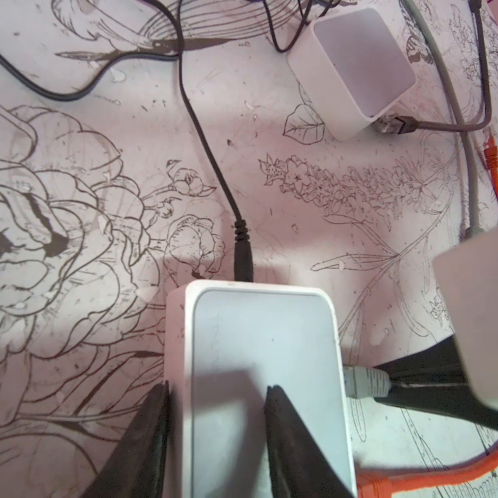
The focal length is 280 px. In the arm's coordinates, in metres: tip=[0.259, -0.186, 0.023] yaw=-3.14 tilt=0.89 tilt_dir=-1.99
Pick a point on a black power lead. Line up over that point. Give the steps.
Black power lead: pixel (242, 254)
Spot straight below the gripper: (215, 405)
Offset right in the picture ≈ 0.016 m
Offset up in the picture ≈ 0.053 m
Picture right, in the arm's axes = (cos(yaw), sin(yaw)) = (cos(-3.14), sin(-3.14)) = (-1.000, -0.002)
Picture up, in the arm's axes = (-sin(yaw), cos(yaw)) = (0.002, -1.000)
Move = offset right × picture right + offset up × picture up = 0.016 × (-1.000, -0.002) + 0.053 × (0.002, -1.000) = (-0.016, -0.053) m
New position = tip + move = (0.259, -0.186) + (-0.016, -0.053) = (0.243, -0.239) m
Distance to move = √((-0.016)² + (-0.053)²) = 0.055 m
Lined up to begin with (within 0.02 m)? 0.055 ≥ 0.02, so no
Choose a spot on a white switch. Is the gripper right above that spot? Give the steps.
White switch: pixel (265, 341)
Spot straight below the gripper: (215, 405)
Offset right in the picture ≈ 0.015 m
Offset up in the picture ≈ 0.019 m
Picture right, in the arm's axes = (cos(yaw), sin(yaw)) = (cos(-3.14), sin(-3.14)) = (-1.000, -0.002)
Picture up, in the arm's axes = (-sin(yaw), cos(yaw)) = (0.002, -1.000)
Move = offset right × picture right + offset up × picture up = 0.015 × (-1.000, -0.002) + 0.019 × (0.002, -1.000) = (-0.015, -0.019) m
New position = tip + move = (0.259, -0.186) + (-0.015, -0.019) = (0.244, -0.205) m
Distance to move = √((-0.015)² + (-0.019)²) = 0.024 m
Lined up (within 0.02 m)? 0.024 ≥ 0.02, so no
